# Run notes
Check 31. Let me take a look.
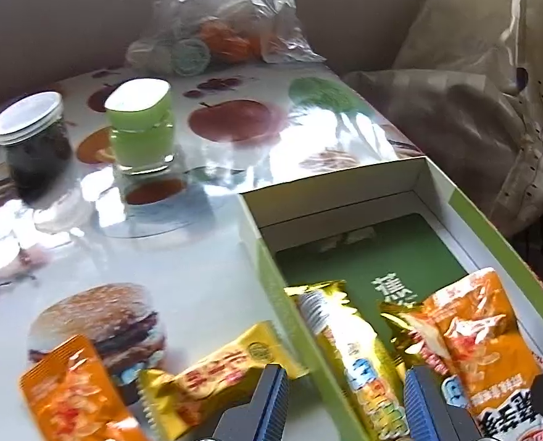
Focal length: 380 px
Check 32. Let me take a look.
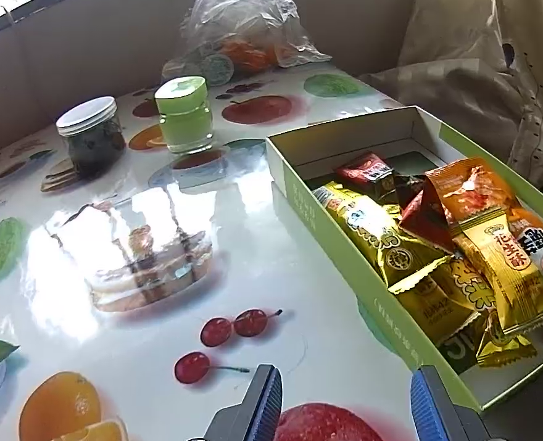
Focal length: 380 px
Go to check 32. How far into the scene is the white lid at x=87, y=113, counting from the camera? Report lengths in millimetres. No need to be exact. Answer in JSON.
{"estimate_mm": 359}

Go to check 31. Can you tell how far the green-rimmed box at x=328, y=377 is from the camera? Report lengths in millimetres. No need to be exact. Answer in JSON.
{"estimate_mm": 151}

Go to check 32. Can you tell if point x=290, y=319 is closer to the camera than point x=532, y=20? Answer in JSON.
{"estimate": true}

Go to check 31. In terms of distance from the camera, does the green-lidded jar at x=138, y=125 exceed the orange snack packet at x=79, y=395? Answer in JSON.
{"estimate": true}

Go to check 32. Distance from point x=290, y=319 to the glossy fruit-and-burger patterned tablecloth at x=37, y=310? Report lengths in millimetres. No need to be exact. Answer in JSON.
{"estimate_mm": 188}

